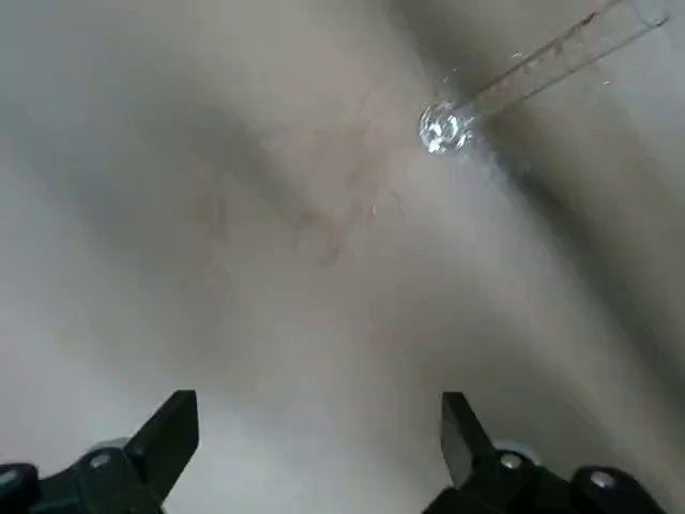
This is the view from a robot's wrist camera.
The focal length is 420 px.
Calculate the distance from the surface at (x=219, y=223) to the surface at (x=186, y=189). Answer in cm.
Answer: Estimated: 4.5 cm.
What's the depth to the surface at (x=193, y=50) (cm)?
Answer: Close to 40.7 cm.
distance the surface at (x=589, y=317) and the surface at (x=184, y=213)
Answer in cm.
Answer: I get 51.7 cm.
If you measured straight from the surface at (x=530, y=486) to the surface at (x=193, y=50) with a ruler, what would you get (cm)?
Answer: It comes to 45.1 cm.
Which of the surface at (x=184, y=213) and the surface at (x=589, y=317) is at the greater distance from the camera?
Answer: The surface at (x=589, y=317) is more distant.
Tell me how far into the scene the surface at (x=109, y=417) sits, measured from the camera. Answer in cm.
Answer: 37.2 cm.
Which one's nearer, the surface at (x=219, y=223) or the surface at (x=530, y=486)?
Answer: Should be the surface at (x=530, y=486).
